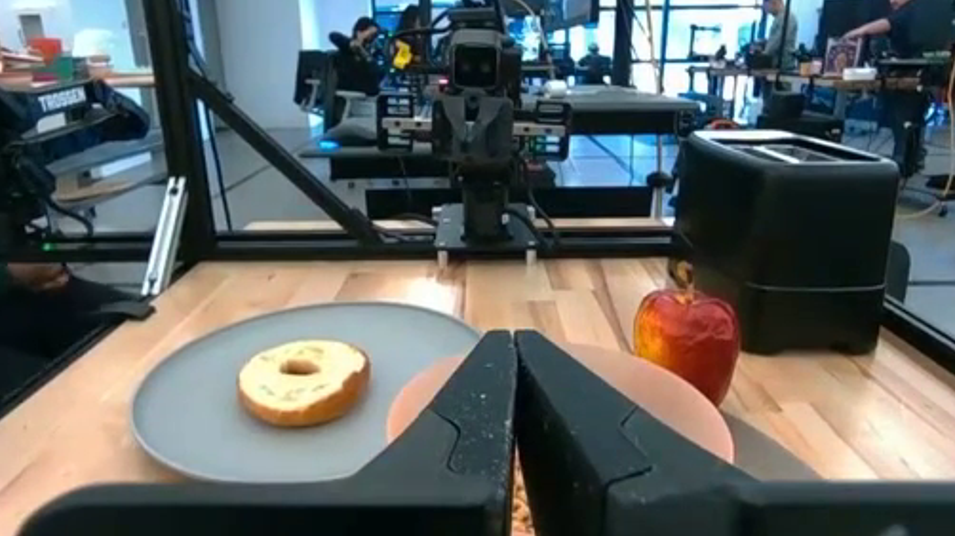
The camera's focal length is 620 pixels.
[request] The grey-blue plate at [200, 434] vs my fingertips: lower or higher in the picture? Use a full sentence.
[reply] The grey-blue plate at [200, 434] is lower in the picture.
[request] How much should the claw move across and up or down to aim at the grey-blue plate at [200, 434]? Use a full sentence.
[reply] Along its own axes, the gripper should go toward the grey-blue plate at [200, 434] by 18.4 centimetres left and 20.6 centimetres down.
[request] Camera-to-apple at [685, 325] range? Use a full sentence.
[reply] The apple at [685, 325] has a depth from the camera of 40.6 centimetres.
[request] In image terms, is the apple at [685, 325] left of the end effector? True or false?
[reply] false
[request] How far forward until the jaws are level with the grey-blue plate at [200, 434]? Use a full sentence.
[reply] Measured along the approach axis, the fingertips are short of the grey-blue plate at [200, 434] by 24.4 centimetres.
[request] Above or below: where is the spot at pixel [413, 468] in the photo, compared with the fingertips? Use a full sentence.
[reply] In the photo, the spot at pixel [413, 468] is below the fingertips.
